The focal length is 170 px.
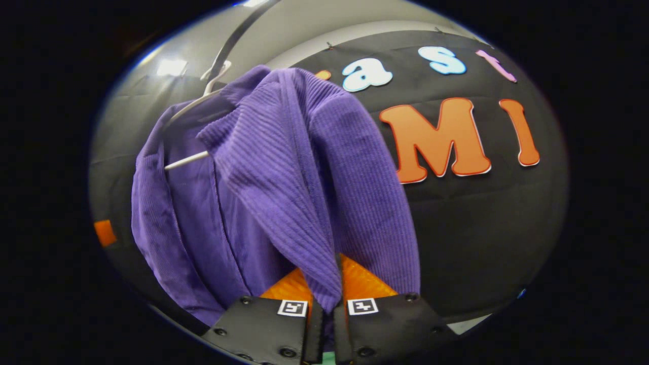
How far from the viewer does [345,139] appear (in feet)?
0.384

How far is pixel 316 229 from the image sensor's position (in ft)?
0.303

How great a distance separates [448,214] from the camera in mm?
463

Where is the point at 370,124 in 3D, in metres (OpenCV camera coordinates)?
(0.036, -0.055, 0.117)

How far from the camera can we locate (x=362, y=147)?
0.377 feet

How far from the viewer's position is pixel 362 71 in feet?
1.997

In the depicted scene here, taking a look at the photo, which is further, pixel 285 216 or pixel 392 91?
pixel 392 91

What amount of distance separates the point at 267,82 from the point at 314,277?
0.184 metres

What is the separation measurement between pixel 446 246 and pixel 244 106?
719mm

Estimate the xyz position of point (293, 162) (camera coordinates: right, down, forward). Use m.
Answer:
(-0.020, -0.016, 0.098)

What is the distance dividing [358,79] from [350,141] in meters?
0.769

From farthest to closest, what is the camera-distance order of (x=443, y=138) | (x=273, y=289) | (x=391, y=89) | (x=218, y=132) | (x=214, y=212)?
1. (x=391, y=89)
2. (x=443, y=138)
3. (x=214, y=212)
4. (x=218, y=132)
5. (x=273, y=289)

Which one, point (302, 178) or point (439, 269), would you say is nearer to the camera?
point (302, 178)

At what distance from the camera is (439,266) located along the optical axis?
464 mm

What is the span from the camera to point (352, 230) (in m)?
0.121

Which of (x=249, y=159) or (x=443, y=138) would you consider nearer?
(x=249, y=159)

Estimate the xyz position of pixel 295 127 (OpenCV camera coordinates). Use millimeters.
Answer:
(-23, -50, 114)

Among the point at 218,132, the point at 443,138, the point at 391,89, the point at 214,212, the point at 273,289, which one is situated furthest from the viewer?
the point at 391,89

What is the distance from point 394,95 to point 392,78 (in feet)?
0.370

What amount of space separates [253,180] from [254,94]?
3.54 inches

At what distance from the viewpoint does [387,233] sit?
0.108 metres

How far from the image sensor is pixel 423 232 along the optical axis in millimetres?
518

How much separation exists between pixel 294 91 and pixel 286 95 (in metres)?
0.010
